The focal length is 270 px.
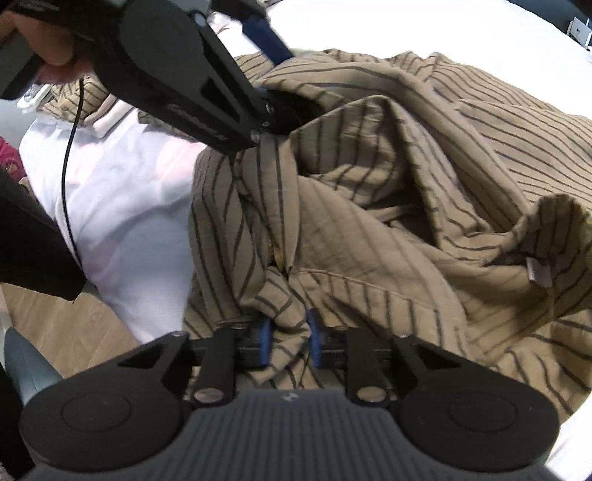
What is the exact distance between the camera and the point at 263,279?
12.9cm

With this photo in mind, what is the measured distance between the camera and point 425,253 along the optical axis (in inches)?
5.37

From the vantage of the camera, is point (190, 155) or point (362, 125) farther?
point (190, 155)

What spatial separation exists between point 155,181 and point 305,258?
0.555 ft

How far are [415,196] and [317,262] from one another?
0.242 feet

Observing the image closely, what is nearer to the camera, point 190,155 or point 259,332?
point 259,332

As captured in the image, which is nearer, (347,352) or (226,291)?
(347,352)

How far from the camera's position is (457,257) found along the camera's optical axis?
0.450ft

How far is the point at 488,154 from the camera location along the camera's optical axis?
130mm

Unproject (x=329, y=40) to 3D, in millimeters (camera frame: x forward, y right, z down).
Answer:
(292, 51, -280)

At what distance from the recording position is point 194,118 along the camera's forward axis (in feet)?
0.339

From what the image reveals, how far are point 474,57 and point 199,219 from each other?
42.2 cm

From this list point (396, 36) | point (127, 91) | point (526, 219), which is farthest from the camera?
point (396, 36)

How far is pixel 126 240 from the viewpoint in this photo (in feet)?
0.693

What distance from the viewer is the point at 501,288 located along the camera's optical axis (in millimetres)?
123

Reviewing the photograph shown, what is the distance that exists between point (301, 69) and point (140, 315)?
21.1 centimetres

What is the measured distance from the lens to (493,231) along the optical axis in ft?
0.470

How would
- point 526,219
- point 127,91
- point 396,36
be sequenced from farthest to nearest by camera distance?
point 396,36 > point 526,219 > point 127,91

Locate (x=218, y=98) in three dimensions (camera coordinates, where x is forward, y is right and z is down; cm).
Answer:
(11.1, -3.4, -6.9)

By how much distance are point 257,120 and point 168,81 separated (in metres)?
0.067

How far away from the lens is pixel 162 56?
0.254 ft

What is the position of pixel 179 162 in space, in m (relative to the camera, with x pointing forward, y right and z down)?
(0.230, -0.103, -0.078)

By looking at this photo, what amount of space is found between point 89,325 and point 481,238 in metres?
1.208
